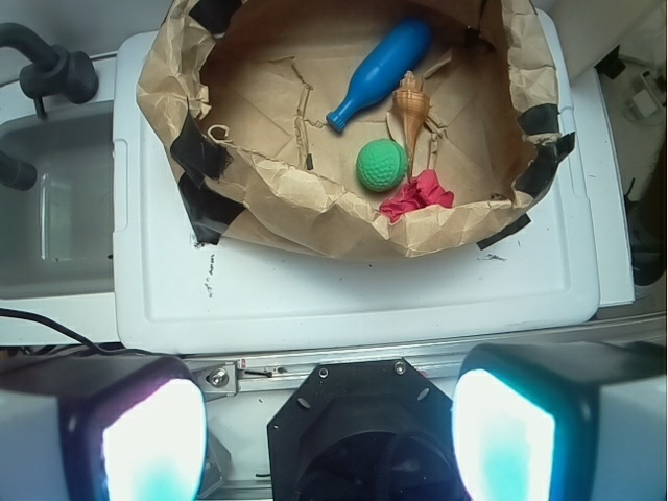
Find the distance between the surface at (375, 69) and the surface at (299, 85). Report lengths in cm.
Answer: 6.6
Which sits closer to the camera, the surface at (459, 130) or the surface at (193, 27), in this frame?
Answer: surface at (193, 27)
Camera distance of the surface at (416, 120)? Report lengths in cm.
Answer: 26.9
